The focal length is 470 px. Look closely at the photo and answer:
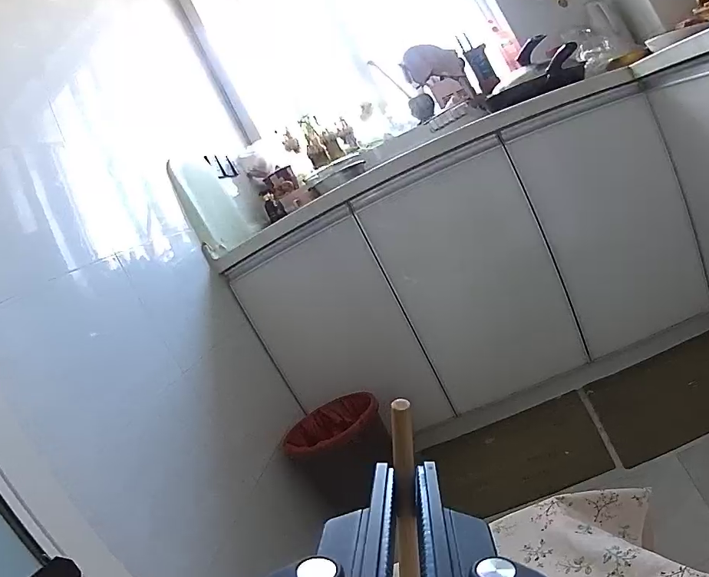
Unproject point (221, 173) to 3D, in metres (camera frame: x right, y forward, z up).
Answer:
(-0.444, 1.507, 0.390)

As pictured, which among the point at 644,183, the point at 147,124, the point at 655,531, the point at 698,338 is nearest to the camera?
the point at 655,531

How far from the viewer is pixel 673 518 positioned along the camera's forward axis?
0.637 metres

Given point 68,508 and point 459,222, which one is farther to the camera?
point 459,222

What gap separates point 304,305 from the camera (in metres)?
1.250

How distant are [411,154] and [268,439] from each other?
77.1 centimetres

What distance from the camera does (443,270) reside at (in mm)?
1159

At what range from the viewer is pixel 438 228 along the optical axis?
1133 mm

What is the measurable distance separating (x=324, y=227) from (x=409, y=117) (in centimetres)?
73.2

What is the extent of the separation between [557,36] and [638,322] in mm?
1025

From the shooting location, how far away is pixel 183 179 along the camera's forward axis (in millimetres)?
1263

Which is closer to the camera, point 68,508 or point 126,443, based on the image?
point 68,508

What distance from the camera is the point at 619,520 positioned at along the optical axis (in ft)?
1.664

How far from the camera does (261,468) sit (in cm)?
103.8

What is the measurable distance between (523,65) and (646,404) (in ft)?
3.317

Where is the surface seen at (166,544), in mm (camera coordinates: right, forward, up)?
(-339, 682, -421)

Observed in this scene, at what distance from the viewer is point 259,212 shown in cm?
164.4

